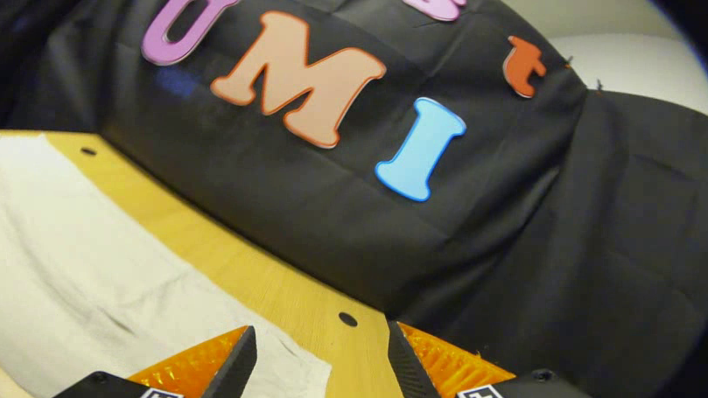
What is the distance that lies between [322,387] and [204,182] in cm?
64.6

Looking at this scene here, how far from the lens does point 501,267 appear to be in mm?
806

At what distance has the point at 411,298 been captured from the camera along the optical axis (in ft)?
2.579

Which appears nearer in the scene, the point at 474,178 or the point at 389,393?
the point at 389,393

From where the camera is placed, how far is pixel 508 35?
728 mm

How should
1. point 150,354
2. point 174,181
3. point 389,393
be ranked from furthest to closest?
1. point 174,181
2. point 389,393
3. point 150,354

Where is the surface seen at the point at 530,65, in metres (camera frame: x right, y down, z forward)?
(0.667, -0.558, 0.762)

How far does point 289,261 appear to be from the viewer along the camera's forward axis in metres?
0.757

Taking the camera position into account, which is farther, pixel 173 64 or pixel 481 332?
pixel 481 332

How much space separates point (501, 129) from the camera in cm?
76.7

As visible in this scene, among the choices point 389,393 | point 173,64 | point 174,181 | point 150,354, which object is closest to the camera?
point 150,354

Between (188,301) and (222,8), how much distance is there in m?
0.789

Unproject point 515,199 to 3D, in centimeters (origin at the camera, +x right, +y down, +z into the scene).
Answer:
(52.3, -0.2, 79.9)

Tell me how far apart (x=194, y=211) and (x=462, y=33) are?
40.72 inches

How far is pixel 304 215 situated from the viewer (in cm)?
72.0

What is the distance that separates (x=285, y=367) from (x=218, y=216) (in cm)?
54.5

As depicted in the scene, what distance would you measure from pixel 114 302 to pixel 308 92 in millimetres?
668

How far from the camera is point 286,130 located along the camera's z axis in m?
0.688

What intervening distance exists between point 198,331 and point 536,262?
908 millimetres

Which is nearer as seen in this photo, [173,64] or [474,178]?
[173,64]

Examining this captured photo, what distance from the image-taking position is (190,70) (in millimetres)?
572

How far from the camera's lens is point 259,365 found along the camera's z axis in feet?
1.070

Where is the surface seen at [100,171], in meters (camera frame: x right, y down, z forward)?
(-0.697, -0.101, 0.534)
